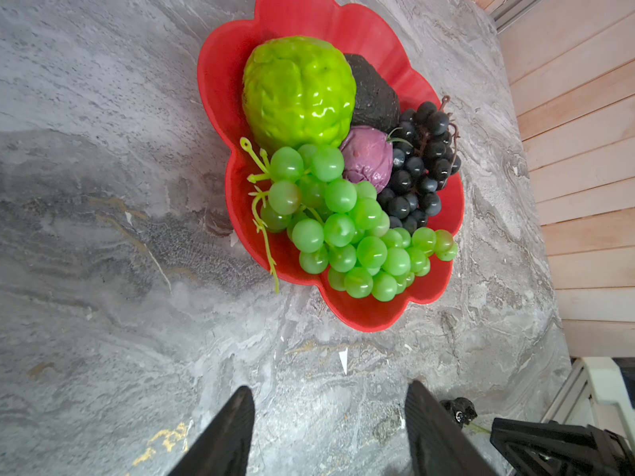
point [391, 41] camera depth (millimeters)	253
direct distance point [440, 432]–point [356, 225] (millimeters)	107
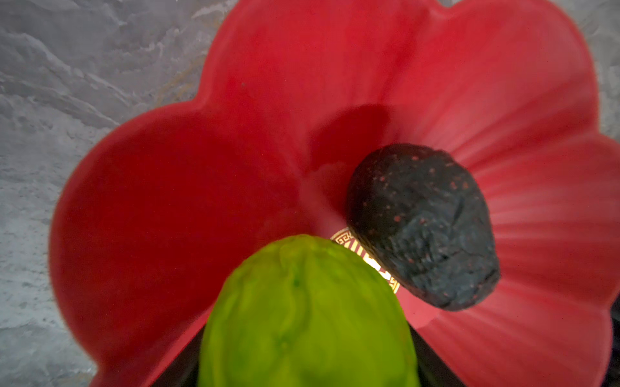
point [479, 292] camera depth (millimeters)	96
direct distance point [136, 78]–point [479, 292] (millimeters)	183
